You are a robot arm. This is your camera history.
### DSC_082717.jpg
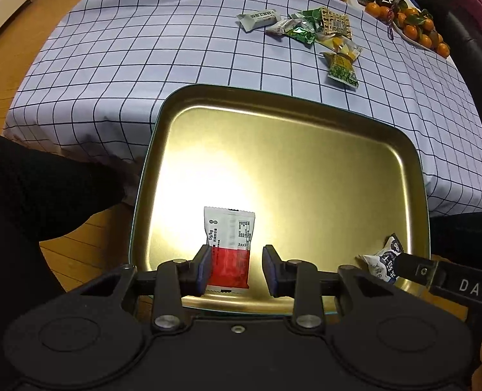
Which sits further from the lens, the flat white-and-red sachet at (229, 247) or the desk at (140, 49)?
The desk

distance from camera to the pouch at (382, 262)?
0.208 metres

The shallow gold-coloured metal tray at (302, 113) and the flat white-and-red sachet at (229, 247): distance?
0.167 metres

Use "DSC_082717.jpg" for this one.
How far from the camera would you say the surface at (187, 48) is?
0.303 metres

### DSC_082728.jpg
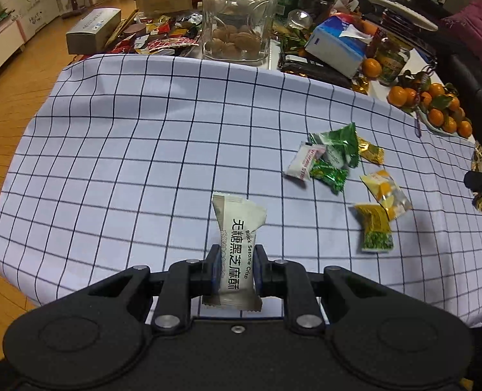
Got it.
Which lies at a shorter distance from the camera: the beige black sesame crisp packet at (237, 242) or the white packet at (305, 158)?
The beige black sesame crisp packet

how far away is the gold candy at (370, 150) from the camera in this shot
0.312 metres

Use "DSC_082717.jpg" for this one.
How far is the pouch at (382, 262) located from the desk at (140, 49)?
0.427 metres

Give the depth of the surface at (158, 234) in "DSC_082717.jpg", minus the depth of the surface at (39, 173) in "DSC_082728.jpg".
-0.054 metres

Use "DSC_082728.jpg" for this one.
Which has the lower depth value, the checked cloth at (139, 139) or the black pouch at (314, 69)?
The checked cloth

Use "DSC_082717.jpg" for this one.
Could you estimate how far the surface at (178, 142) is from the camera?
0.240 metres

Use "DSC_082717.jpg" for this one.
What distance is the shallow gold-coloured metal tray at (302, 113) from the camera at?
0.258 metres

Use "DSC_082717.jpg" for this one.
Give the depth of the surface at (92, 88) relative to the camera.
0.268 metres

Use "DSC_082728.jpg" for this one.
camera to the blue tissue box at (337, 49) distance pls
0.344 metres

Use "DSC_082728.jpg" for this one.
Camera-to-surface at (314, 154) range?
0.291 metres

